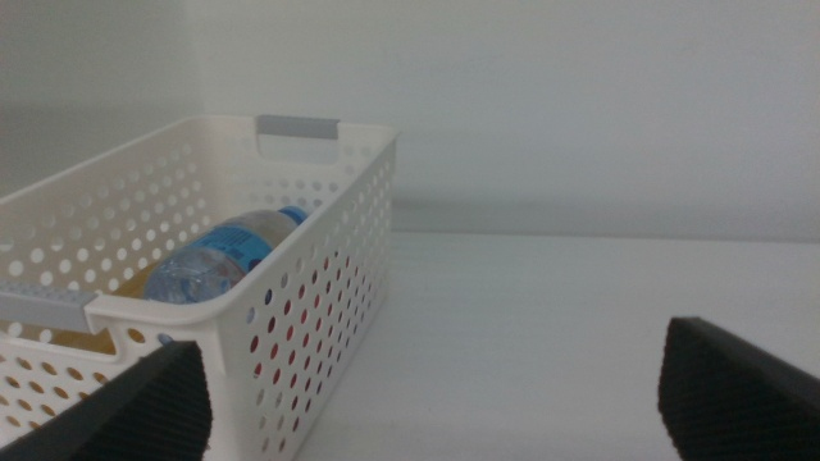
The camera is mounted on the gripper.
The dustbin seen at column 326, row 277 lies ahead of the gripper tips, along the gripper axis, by 19 centimeters.
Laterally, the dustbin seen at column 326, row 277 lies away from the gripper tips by 5 centimeters left.
